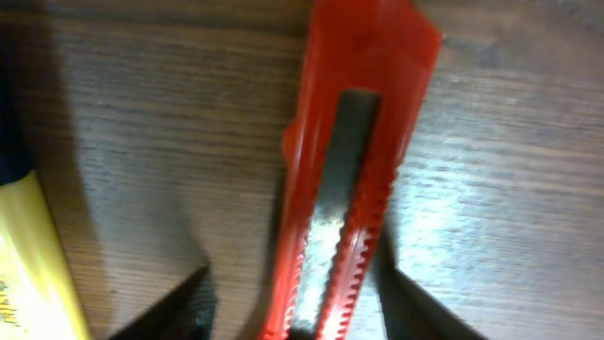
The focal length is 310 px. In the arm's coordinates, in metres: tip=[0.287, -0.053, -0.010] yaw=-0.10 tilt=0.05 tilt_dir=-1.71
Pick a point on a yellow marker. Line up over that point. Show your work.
Yellow marker: at (41, 307)
Going straight down, the gripper lands at: (298, 281)
Offset right in the picture ≈ -0.076 m
Offset up in the picture ≈ -0.003 m
Picture right, in the arm's axes = (cos(yaw), sin(yaw)) = (cos(-0.10), sin(-0.10)) = (0.995, -0.100)
Picture up, in the arm's axes = (-sin(yaw), cos(yaw)) = (0.100, 0.995)
Move = offset right × picture right + offset up × picture up = -0.076 × (0.995, -0.100) + (-0.003) × (0.100, 0.995) = (-0.076, 0.005) m
Goal = tip + move = (0.287, -0.053) + (-0.076, 0.005) = (0.211, -0.048) m
Length of the move = √((-0.076)² + 0.005²) = 0.076 m
Lined up before the move (within 0.02 m)? 0.076 ≥ 0.02, so no
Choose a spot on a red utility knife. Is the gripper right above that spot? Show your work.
Red utility knife: at (374, 41)
Going straight down, the gripper lands at: (298, 281)
Offset right in the picture ≈ 0.014 m
Offset up in the picture ≈ 0.070 m
Picture right, in the arm's axes = (cos(yaw), sin(yaw)) = (cos(-0.10), sin(-0.10)) = (0.995, -0.100)
Picture up, in the arm's axes = (-sin(yaw), cos(yaw)) = (0.100, 0.995)
Move = offset right × picture right + offset up × picture up = 0.014 × (0.995, -0.100) + 0.070 × (0.100, 0.995) = (0.021, 0.068) m
Goal = tip + move = (0.287, -0.053) + (0.021, 0.068) = (0.308, 0.015) m
Length of the move = √(0.021² + 0.068²) = 0.071 m
Lined up (within 0.02 m)? 0.071 ≥ 0.02, so no
